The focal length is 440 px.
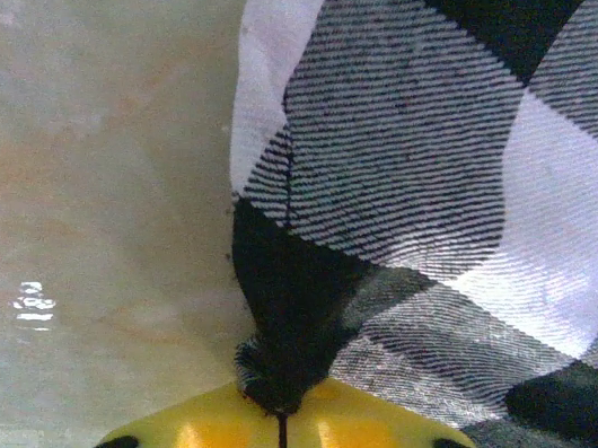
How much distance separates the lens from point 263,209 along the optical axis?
0.227 feet

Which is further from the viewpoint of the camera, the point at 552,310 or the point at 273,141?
the point at 552,310

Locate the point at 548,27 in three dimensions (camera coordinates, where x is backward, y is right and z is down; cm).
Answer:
(-7.4, 4.1, -3.2)

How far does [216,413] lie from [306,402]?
1.5 cm

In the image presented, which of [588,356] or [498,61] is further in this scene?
[588,356]

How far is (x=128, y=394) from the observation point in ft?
0.273

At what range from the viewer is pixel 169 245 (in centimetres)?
7.4

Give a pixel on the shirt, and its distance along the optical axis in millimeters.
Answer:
(425, 182), 75 millimeters

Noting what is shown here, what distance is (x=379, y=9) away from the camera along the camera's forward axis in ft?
0.217

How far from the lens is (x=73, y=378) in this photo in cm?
7.9

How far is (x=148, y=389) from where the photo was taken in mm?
84

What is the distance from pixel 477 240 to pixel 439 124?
0.072 feet

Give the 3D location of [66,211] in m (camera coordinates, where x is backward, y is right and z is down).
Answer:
(-0.068, -0.037, -0.002)

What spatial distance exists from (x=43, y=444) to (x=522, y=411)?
0.101 meters

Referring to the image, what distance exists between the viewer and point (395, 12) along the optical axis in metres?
0.067

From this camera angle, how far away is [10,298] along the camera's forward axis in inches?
2.78

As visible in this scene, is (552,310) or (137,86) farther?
(552,310)
